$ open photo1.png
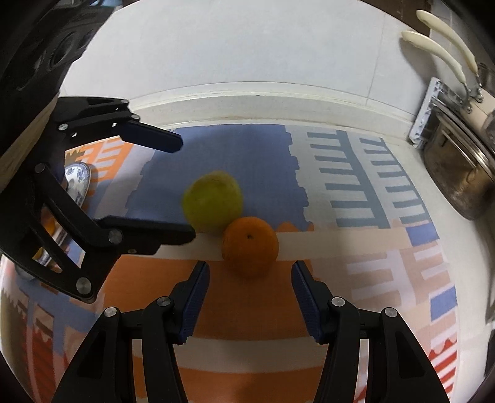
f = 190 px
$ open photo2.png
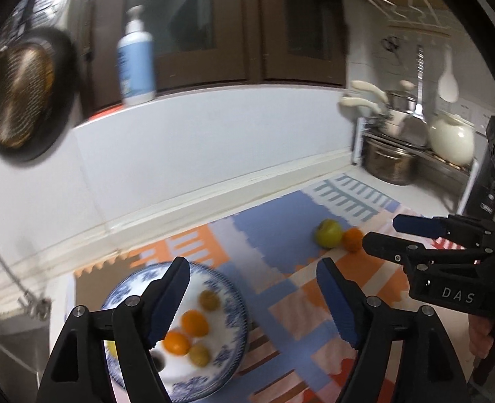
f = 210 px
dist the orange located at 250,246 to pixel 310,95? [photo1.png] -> 263 mm
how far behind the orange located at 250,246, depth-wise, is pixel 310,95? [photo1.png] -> 130 mm
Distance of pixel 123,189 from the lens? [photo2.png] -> 318 mm
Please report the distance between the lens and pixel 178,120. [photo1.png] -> 275 mm
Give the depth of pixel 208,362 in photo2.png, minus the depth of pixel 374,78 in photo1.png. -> -38 mm
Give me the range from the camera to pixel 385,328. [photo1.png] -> 52 mm
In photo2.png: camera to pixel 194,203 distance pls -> 394 mm
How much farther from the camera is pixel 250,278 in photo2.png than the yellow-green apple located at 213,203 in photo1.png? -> 153 mm
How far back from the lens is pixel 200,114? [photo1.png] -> 270 mm
